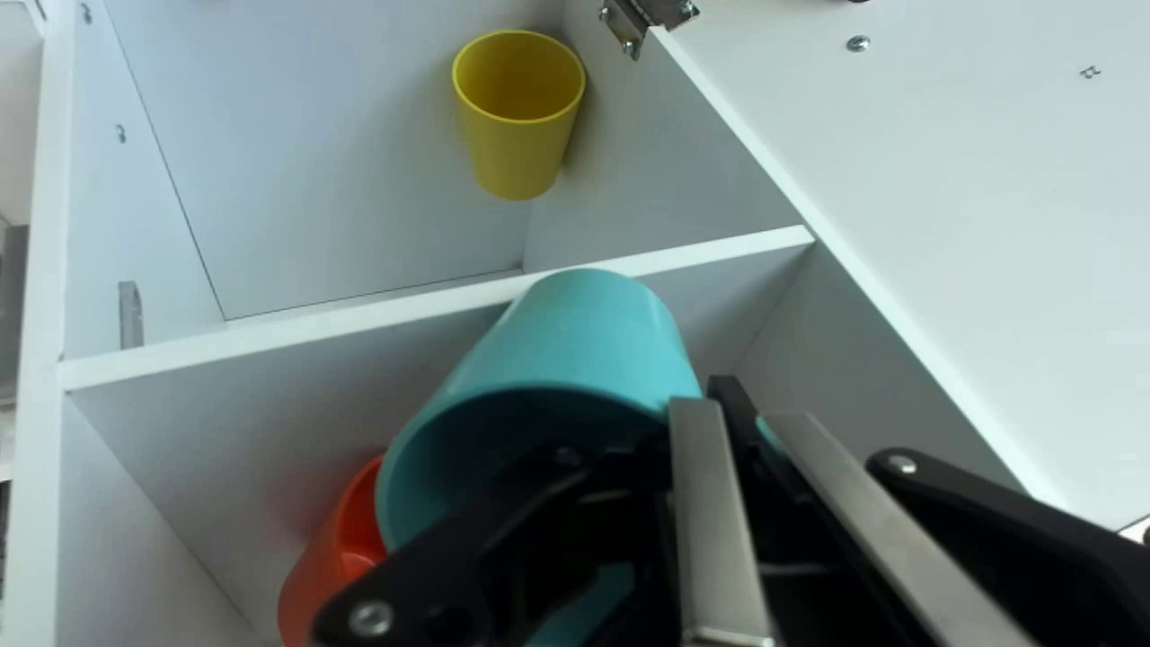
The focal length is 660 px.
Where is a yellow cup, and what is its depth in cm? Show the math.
Location: (517, 135)
Endpoints: (483, 187), (533, 33)
Size in the image = sqrt((533 - 483)**2 + (187 - 33)**2) = 162 px
Actual size ~ 10.1 cm
Depth = focal length * actual size / size in the image = 660 * 10.1 / 162 = 41.1 cm
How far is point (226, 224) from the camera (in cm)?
43.5
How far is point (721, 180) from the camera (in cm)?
29.9
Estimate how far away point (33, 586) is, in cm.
13.8
